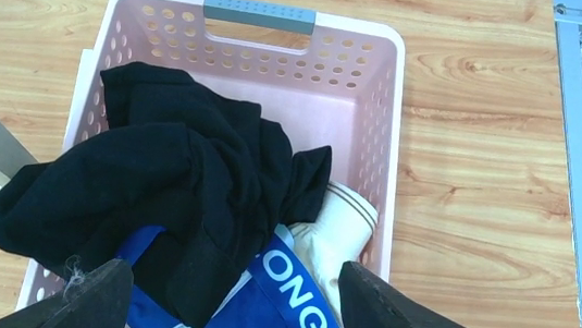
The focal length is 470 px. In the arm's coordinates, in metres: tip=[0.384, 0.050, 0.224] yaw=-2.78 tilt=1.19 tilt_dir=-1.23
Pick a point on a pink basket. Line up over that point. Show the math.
Pink basket: at (326, 86)
Spot straight below the gripper: (231, 318)
Offset right in the picture ≈ 0.076 m
Offset up in the picture ≈ 0.195 m
Picture right, in the arm's axes = (cos(yaw), sin(yaw)) = (cos(-2.78), sin(-2.78)) = (-0.935, -0.354)
Picture up, in the arm's axes = (-sin(yaw), cos(yaw)) = (0.354, -0.935)
Move = offset right × picture right + offset up × picture up = 0.076 × (-0.935, -0.354) + 0.195 × (0.354, -0.935) = (-0.002, -0.209) m
New position = tip + move = (0.384, 0.050) + (-0.002, -0.209) = (0.382, -0.159) m
Length of the move = √((-0.002)² + (-0.209)²) = 0.209 m
Lined up before moving (within 0.02 m)? 0.209 ≥ 0.02, so no
